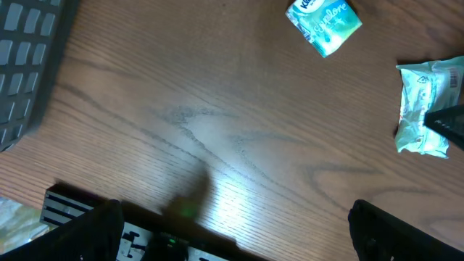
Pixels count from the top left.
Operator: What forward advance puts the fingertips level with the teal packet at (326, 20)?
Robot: Looking down the gripper's axis, the fingertips are behind the teal packet at (326, 20) by 22.7 centimeters.
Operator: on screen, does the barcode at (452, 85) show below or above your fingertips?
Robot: In the photo, the barcode at (452, 85) is above the fingertips.
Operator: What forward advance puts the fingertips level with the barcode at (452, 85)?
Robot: Looking down the gripper's axis, the fingertips are behind the barcode at (452, 85) by 22.7 centimeters.
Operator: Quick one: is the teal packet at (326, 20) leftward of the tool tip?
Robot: No.
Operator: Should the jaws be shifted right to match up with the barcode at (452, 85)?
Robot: Yes.
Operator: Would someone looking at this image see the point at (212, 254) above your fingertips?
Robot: No.
